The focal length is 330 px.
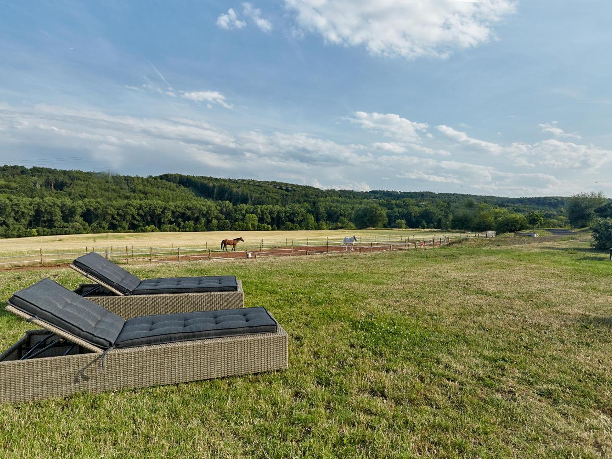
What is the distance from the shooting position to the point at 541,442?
2484mm

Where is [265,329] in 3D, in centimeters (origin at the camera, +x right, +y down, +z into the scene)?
(-46, 114, 373)

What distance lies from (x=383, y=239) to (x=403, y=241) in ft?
26.1

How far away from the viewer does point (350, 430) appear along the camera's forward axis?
262 centimetres

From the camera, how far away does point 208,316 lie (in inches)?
162

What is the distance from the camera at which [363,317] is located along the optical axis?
5787 millimetres

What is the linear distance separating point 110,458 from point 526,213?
7047 cm

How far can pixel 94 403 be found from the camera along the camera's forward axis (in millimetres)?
3019

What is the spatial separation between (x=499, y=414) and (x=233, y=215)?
68.7m

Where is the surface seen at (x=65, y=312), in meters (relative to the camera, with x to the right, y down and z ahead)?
(-2.43, 0.85, 3.37)

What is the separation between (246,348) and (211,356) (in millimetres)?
358

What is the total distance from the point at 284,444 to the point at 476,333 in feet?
12.1

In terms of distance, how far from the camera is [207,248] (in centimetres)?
2483

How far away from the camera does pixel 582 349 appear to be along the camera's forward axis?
429 centimetres

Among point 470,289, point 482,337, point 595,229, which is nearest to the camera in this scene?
point 482,337

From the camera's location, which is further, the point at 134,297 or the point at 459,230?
the point at 459,230

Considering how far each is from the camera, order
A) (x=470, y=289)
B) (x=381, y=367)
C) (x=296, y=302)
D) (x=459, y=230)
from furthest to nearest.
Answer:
(x=459, y=230)
(x=470, y=289)
(x=296, y=302)
(x=381, y=367)

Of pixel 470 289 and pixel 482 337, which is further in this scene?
pixel 470 289

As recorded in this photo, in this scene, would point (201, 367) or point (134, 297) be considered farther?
point (134, 297)

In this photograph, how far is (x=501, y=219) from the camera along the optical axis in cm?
5104

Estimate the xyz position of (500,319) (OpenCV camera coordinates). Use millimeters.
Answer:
(3399, 1582, 5658)

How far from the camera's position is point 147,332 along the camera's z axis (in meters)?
3.51

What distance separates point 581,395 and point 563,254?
53.4ft
